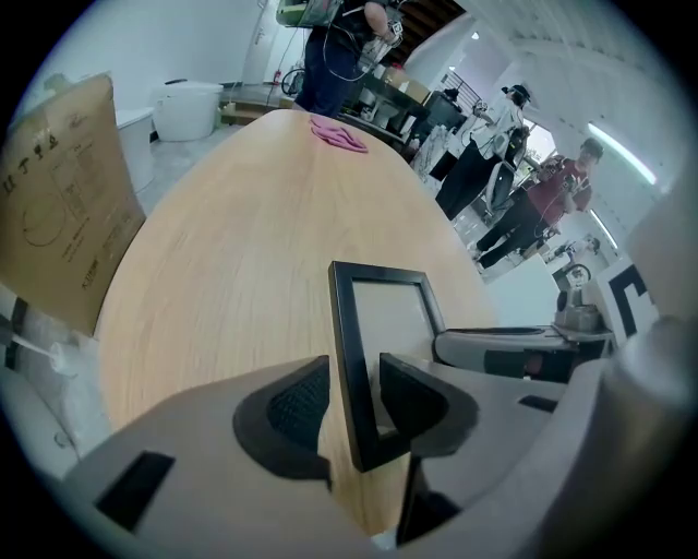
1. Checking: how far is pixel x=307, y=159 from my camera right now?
24.3 centimetres
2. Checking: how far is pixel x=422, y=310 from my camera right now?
15.5 centimetres
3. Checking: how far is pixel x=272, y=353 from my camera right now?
9.7 centimetres
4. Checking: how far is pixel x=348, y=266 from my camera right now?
15.0 centimetres
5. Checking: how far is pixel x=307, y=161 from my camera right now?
24.1 centimetres
